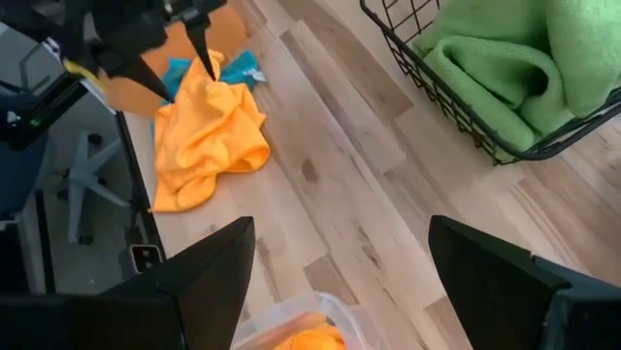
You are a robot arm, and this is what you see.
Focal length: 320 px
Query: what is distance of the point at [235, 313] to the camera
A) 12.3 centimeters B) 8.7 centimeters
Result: B
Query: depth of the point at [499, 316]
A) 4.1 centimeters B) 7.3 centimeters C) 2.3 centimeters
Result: B
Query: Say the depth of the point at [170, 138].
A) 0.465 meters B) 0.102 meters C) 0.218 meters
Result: A
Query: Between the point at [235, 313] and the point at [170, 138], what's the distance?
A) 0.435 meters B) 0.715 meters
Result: A
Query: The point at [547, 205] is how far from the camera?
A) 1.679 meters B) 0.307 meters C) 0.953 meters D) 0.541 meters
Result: B
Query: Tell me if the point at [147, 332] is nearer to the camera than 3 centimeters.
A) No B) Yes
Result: A
